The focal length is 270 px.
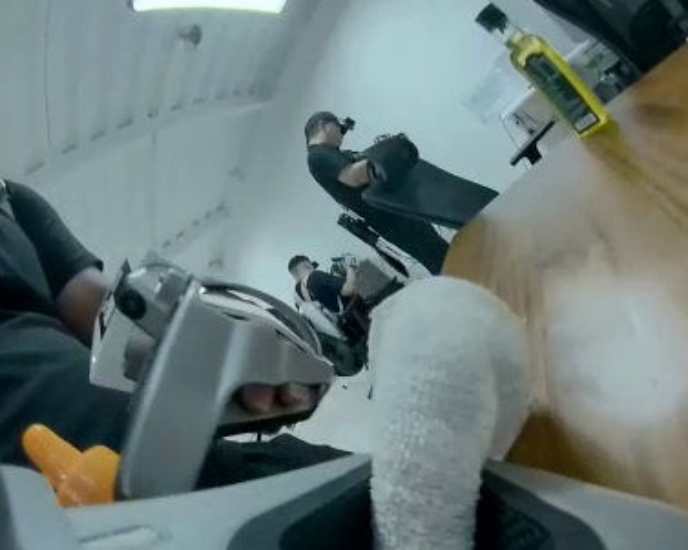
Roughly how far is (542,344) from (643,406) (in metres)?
0.084

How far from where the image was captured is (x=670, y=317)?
0.241 ft

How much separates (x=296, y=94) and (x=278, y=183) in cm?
104.3

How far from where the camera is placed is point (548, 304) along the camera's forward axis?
165mm

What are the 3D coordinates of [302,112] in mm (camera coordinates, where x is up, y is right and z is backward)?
(1673, -493, -2791)

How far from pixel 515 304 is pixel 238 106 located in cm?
323.9

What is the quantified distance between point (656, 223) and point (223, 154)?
380.8 cm

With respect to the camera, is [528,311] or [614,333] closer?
[614,333]

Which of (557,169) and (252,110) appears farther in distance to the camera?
(252,110)

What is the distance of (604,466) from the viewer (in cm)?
6.6

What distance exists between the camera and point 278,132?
303.2 centimetres

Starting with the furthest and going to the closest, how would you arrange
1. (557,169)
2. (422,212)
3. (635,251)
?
(422,212) → (557,169) → (635,251)

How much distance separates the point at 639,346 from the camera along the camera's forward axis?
8.3 cm

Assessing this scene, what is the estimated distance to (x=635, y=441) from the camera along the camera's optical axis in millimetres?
60

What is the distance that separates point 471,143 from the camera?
6.998 feet

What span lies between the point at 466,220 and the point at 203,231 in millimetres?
3762

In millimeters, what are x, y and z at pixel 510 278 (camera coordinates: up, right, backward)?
(0, 157, -232)

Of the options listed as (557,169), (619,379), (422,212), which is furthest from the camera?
(422,212)

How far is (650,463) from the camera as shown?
0.159 ft

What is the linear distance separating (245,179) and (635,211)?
13.023 feet

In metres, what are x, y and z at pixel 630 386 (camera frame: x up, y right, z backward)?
(-0.050, 0.131, -0.076)

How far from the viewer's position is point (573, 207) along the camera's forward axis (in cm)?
20.0

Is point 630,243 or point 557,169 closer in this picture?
point 630,243
